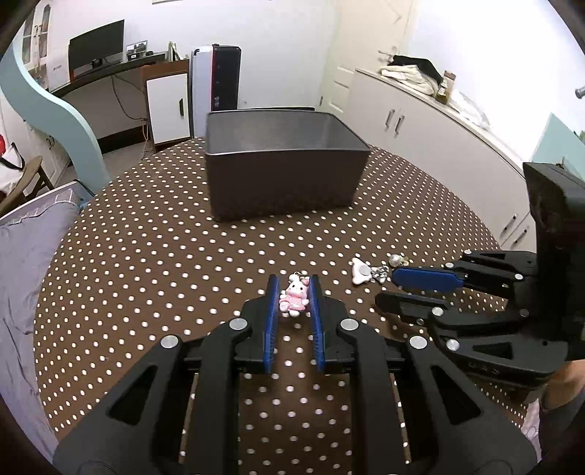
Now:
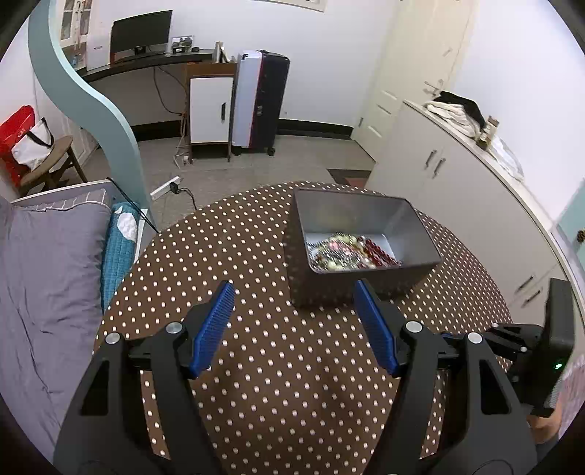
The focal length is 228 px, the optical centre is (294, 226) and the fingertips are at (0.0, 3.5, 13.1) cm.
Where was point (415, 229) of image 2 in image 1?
[346, 137]
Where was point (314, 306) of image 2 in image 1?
[236, 219]
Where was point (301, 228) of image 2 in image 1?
[209, 141]
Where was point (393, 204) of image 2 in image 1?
[319, 119]
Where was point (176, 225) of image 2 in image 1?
[110, 185]
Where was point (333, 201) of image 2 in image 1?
[250, 120]
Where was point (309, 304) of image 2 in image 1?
[230, 217]
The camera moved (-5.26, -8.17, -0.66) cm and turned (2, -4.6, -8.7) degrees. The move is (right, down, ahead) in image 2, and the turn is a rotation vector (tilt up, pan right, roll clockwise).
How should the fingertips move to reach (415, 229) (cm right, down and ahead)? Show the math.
In image 1: (346, 137)
Lens distortion: too large to triangulate
Estimated depth: about 22.9 cm
Right of the camera: about 13.6 cm
Down from the camera: about 0.3 cm
Offset = (right, down, depth) - fingertips = (13.6, 0.3, 22.9) - (0.0, 3.5, 13.1) = (13.6, -3.2, 9.8) cm
Is that point where the fingertips would close? no
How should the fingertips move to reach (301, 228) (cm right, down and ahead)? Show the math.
In image 1: (209, 141)
Lens distortion: too large to triangulate
Estimated depth: about 17.9 cm
Right of the camera = (x - centre x) * depth / focal length = (301 - 294) * 17.9 / 228 = 0.5 cm
Down from the camera = (y - centre y) * depth / focal length = (228 - 226) * 17.9 / 228 = 0.2 cm
Offset = (right, down, depth) - fingertips = (0.5, 0.2, 17.9) - (0.0, 3.5, 13.1) = (0.5, -3.3, 4.8) cm
Is that point where the fingertips would close? no
